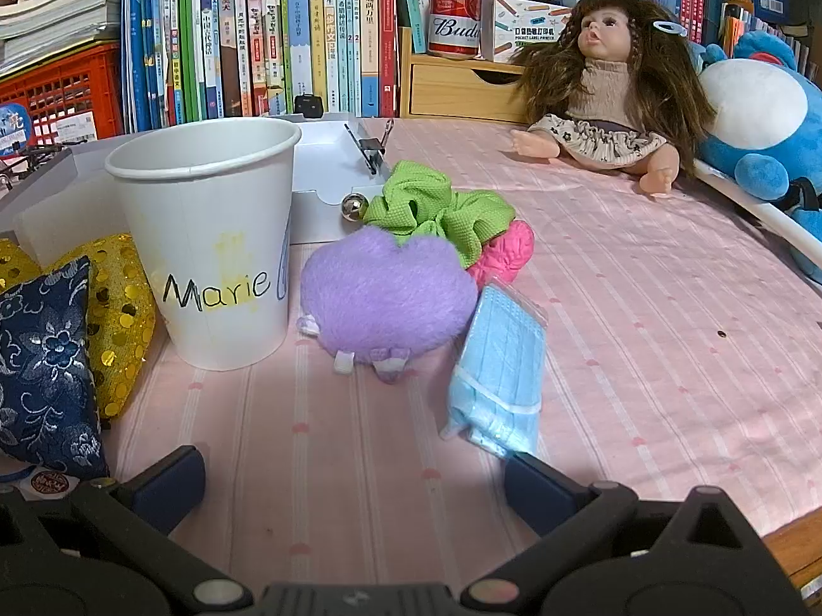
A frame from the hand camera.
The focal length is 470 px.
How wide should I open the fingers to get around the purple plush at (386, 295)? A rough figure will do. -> About 7 centimeters.
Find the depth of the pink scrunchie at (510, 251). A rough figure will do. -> About 22 centimeters.
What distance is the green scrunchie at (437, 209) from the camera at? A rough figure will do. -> About 23 centimeters.
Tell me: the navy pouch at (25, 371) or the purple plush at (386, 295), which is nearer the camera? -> The navy pouch.
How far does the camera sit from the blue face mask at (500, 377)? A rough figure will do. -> About 16 centimeters.
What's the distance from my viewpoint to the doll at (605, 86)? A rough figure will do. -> About 40 centimeters.
